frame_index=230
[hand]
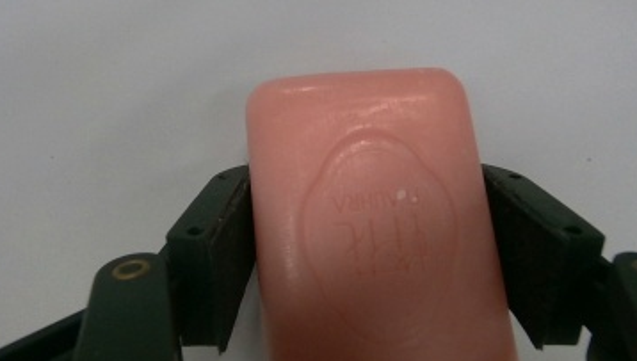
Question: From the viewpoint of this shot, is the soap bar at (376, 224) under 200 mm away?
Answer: Yes.

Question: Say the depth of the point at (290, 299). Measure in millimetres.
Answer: 76

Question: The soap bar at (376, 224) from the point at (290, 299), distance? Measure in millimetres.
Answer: 22

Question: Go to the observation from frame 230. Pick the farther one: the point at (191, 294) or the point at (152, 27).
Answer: point at (152, 27)

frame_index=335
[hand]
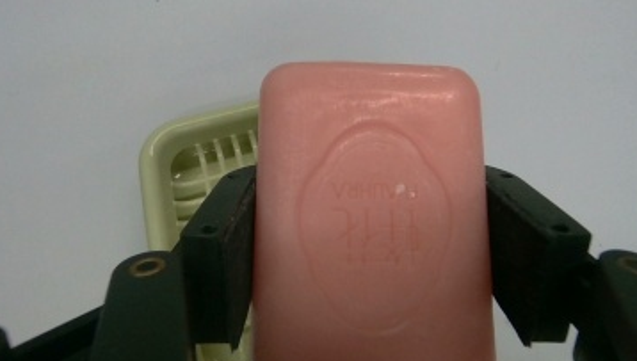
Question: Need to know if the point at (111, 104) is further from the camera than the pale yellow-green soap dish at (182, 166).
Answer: Yes.

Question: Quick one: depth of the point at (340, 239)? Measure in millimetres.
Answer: 79

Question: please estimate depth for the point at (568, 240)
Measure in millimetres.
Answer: 67

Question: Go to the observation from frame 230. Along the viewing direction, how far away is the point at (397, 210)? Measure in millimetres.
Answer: 78

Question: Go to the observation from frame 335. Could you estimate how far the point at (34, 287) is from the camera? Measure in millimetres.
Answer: 186

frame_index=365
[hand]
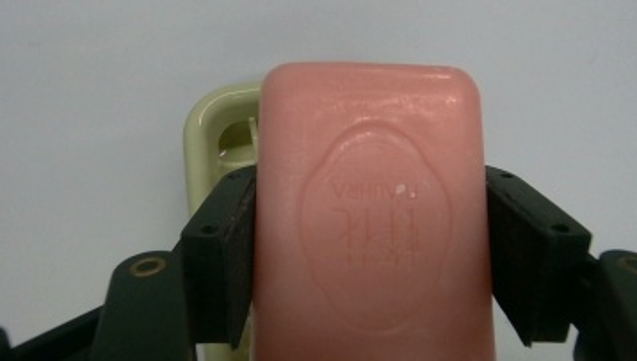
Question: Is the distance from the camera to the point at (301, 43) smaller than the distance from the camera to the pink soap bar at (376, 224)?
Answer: No.

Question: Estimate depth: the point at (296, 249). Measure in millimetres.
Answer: 79

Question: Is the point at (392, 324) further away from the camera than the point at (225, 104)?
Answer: No.

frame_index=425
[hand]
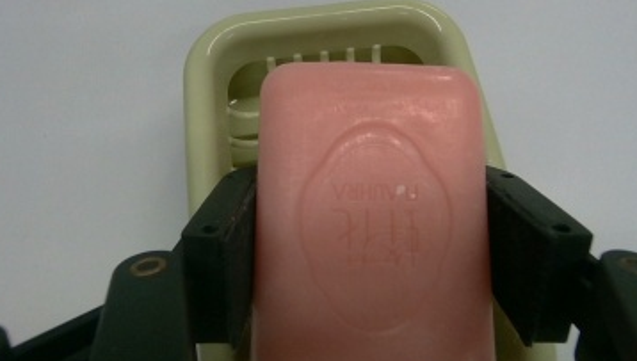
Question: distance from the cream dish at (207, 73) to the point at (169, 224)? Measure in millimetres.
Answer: 53

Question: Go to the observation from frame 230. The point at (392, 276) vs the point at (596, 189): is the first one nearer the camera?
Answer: Yes.

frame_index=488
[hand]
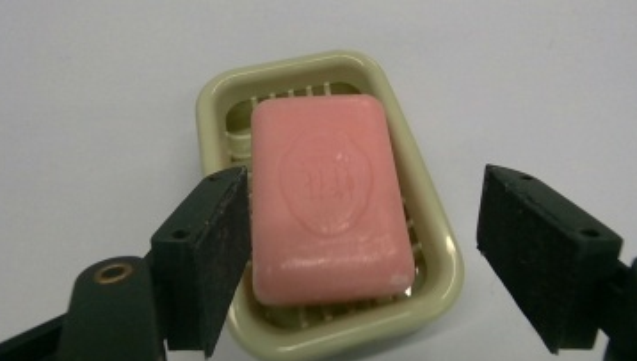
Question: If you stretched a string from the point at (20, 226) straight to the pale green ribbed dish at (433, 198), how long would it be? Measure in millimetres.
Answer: 181

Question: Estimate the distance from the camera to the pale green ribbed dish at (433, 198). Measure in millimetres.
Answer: 148

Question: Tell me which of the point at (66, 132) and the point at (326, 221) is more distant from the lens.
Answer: point at (66, 132)

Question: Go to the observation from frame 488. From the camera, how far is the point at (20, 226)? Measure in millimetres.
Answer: 176

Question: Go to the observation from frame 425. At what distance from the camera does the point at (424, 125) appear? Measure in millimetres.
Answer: 81

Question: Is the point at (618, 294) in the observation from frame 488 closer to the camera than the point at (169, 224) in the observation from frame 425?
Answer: Yes.

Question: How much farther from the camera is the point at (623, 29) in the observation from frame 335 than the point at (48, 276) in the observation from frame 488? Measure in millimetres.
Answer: 69

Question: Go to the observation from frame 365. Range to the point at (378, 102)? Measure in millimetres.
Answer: 83

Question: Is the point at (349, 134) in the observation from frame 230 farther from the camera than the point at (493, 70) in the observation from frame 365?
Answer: No.

